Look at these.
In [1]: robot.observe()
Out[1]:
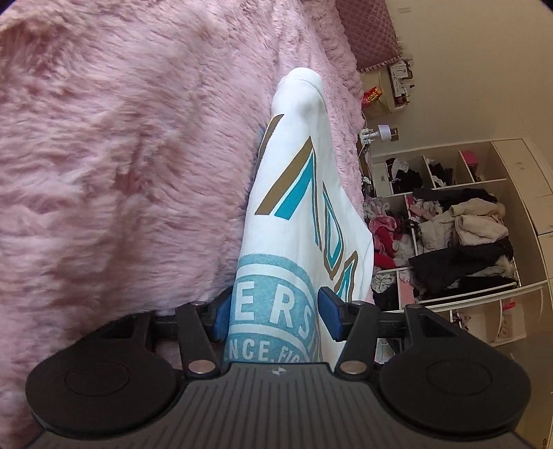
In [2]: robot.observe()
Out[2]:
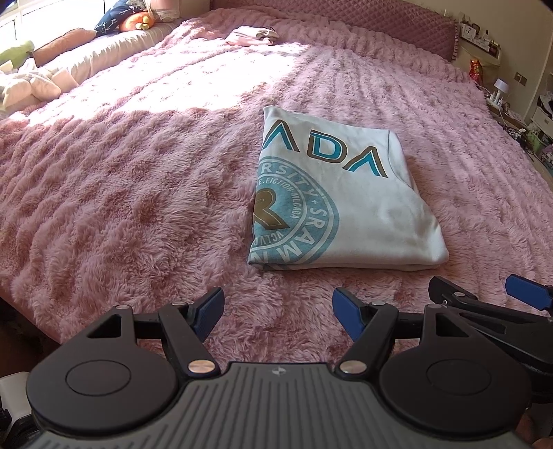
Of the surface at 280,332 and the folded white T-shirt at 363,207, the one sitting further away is the folded white T-shirt at 363,207.
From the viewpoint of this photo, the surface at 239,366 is 6.2 cm away.
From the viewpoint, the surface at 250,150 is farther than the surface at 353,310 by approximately 31.5 cm.
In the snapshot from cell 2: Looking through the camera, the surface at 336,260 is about 28.5 cm away.
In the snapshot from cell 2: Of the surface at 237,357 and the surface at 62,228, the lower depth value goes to the surface at 237,357.
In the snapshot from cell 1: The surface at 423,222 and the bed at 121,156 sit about 242.3 cm from each other.
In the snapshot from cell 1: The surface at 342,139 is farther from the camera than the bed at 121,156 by 62.2 cm.
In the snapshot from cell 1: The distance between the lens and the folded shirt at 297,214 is 15.9 cm.
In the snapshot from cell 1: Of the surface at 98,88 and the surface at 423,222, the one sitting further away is the surface at 423,222.
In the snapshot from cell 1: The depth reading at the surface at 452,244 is 195.0 cm.
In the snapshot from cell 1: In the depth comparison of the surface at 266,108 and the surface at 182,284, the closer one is the surface at 182,284.
